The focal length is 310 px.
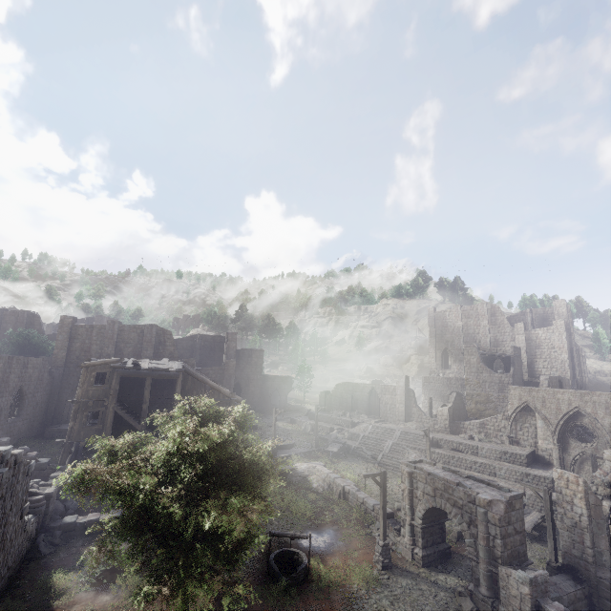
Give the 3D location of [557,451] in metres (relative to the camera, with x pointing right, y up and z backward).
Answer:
(23.37, -13.52, -28.38)

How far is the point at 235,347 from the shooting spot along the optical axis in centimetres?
4472

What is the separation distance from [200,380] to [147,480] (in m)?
19.2

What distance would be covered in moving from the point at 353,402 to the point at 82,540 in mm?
35338

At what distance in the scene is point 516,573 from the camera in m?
12.8

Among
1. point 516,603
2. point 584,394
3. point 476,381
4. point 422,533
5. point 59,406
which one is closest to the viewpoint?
point 516,603

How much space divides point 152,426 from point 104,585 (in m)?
12.8

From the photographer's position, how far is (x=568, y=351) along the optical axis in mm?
44750

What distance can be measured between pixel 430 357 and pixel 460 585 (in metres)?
46.7

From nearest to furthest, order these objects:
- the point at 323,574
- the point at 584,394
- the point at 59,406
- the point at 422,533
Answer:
1. the point at 323,574
2. the point at 422,533
3. the point at 584,394
4. the point at 59,406

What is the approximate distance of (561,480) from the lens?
51.3 feet

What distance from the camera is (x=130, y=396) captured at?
25.4 m

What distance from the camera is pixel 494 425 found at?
1289 inches

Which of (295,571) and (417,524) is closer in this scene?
(295,571)

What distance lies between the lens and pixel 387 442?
114 ft

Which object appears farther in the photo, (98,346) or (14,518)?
(98,346)

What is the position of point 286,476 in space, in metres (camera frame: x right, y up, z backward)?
(-1.67, -15.37, -27.41)

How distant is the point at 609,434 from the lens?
25.5m

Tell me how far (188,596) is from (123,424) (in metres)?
20.7

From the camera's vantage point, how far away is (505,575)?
43.3 feet

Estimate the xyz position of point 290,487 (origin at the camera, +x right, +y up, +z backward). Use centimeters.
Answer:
(-123, -1513, -2542)

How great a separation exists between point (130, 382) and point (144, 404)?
9.98 ft

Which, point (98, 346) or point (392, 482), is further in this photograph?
point (98, 346)
